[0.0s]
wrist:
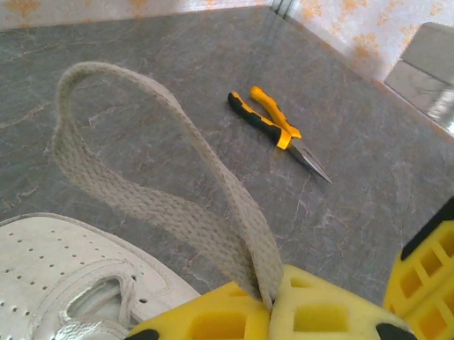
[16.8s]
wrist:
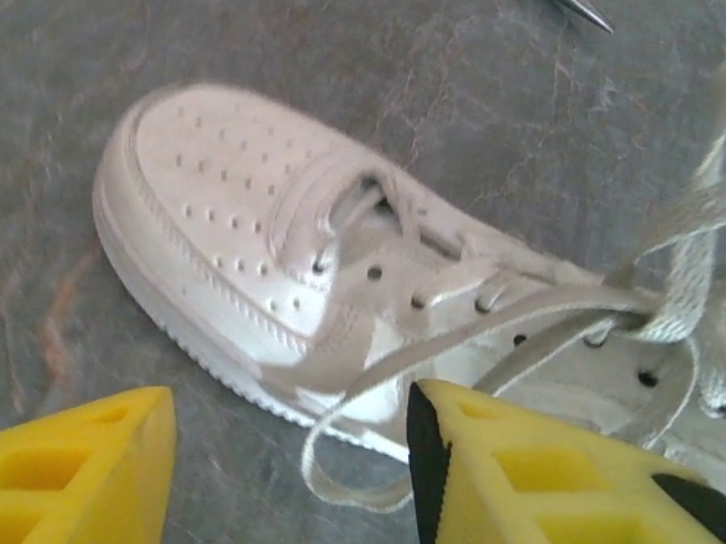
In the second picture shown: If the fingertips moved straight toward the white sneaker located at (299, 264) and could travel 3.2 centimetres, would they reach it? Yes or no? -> No.
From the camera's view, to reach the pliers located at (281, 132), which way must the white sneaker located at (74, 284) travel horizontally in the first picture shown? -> Right.
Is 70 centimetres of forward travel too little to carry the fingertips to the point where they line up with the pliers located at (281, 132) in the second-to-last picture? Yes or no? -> No.
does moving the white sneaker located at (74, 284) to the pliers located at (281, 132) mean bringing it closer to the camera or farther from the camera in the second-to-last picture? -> Farther.
